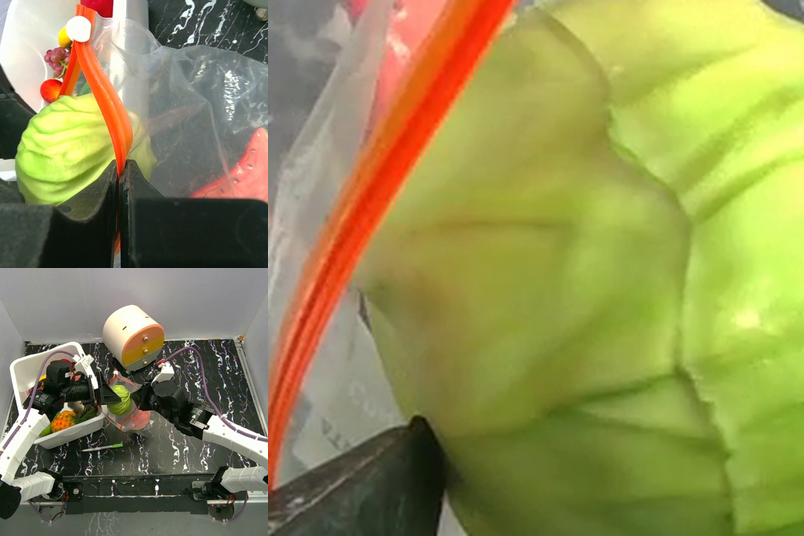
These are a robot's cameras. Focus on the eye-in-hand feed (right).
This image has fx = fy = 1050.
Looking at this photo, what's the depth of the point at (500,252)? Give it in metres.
Maybe 0.133m.
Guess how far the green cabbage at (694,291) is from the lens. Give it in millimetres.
The depth is 121mm.
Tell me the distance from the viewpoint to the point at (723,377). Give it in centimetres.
Estimated at 12.0cm.
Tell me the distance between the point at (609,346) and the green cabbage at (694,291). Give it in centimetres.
Best guess: 1.2cm.
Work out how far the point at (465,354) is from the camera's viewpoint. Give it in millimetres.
The camera is 136mm from the point at (465,354).
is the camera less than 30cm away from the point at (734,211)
Yep.
